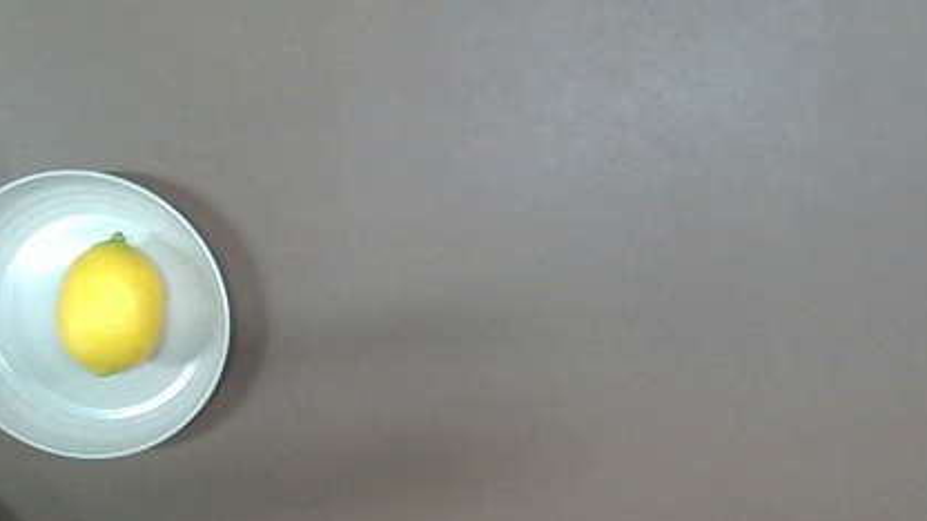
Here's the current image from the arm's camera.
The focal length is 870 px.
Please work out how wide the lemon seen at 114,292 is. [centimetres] 7.2
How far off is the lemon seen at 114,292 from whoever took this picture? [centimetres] 54.0
